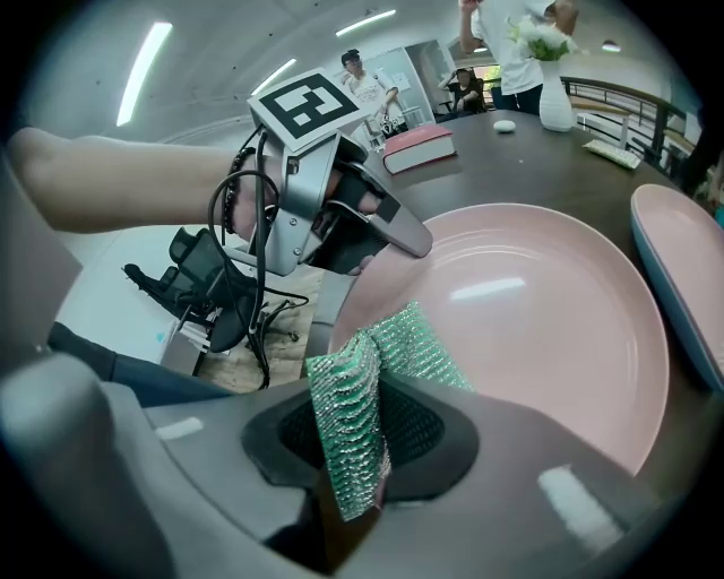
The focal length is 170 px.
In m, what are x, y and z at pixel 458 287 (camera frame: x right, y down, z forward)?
(0.087, -0.004, 0.143)

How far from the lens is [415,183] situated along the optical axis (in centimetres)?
29.1

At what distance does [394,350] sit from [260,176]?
143mm

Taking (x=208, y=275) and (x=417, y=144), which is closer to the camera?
(x=417, y=144)

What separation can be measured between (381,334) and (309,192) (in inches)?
4.09

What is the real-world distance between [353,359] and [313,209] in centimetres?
9.1

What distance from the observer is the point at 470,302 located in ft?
0.434

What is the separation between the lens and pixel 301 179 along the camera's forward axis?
0.088 meters

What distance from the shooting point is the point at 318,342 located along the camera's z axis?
7.21 inches

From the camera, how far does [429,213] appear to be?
223 millimetres

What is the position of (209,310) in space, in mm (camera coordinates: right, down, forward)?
(-1791, 218, 1618)

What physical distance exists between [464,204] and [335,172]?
0.619 feet

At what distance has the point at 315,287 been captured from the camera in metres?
1.533

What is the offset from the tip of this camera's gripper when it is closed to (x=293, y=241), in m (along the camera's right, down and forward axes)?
(-0.040, -0.088, 0.005)

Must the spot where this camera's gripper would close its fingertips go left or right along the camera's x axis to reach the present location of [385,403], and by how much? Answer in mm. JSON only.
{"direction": "right", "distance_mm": 20}

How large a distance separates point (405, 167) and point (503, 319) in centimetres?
39.2

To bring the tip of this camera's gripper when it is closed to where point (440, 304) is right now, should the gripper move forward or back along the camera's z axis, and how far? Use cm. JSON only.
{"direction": "forward", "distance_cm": 3.8}

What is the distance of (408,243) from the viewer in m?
0.140

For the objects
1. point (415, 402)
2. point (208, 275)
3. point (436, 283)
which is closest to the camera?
point (415, 402)

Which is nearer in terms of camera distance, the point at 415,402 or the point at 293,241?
the point at 415,402

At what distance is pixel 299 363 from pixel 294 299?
0.659 m

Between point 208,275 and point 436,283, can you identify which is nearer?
point 436,283

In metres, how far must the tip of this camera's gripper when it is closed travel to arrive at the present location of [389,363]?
0.026

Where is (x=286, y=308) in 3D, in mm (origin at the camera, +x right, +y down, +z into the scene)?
(-717, 155, 1547)

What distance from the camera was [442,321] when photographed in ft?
0.444

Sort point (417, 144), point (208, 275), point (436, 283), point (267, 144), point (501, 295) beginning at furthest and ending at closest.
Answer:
point (208, 275)
point (417, 144)
point (436, 283)
point (501, 295)
point (267, 144)

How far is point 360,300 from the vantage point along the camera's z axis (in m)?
0.164
